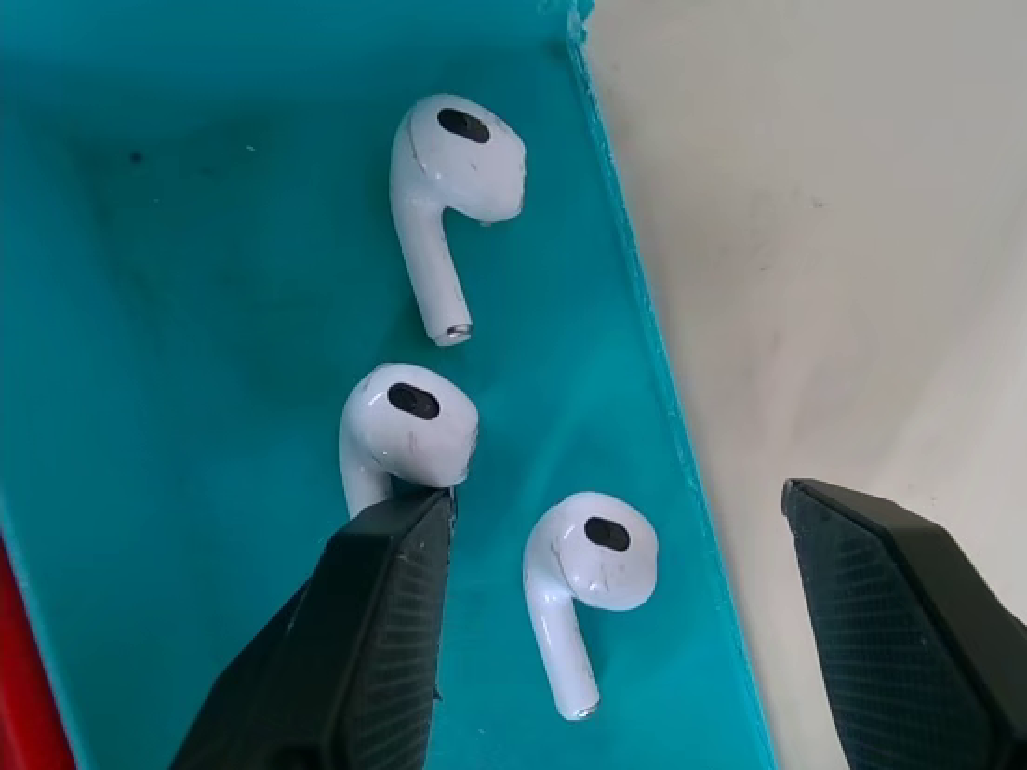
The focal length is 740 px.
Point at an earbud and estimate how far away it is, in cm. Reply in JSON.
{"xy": [592, 547], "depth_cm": 9.9}
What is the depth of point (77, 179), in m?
0.101
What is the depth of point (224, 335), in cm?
10.8
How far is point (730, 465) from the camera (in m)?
0.123
